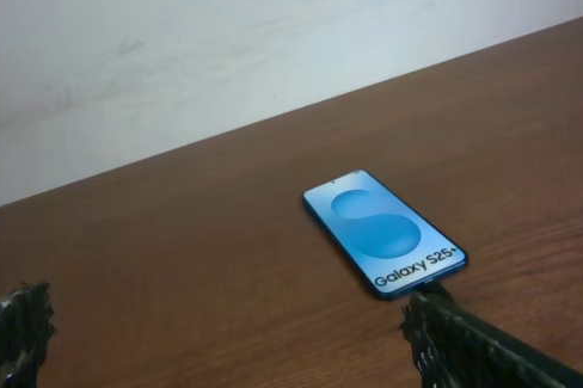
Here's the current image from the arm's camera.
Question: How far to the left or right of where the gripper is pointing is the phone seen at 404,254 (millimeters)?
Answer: Right 134 mm

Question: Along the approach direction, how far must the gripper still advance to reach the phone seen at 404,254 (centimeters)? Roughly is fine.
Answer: 18 cm

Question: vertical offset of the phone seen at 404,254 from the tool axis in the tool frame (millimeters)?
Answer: Down 120 mm

